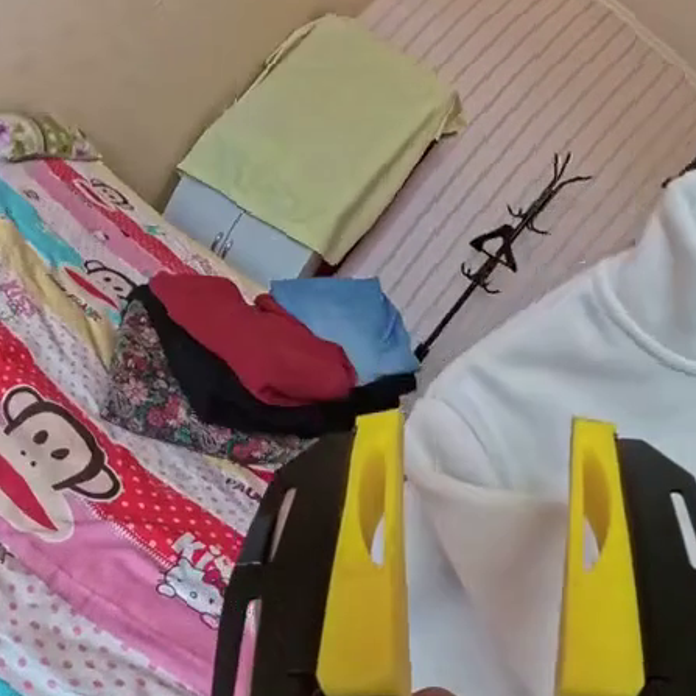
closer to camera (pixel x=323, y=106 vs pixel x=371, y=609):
pixel x=371, y=609
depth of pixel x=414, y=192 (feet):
8.6
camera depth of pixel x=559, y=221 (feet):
8.2
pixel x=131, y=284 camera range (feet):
3.2
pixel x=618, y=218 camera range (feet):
8.0
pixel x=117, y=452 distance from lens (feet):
1.9
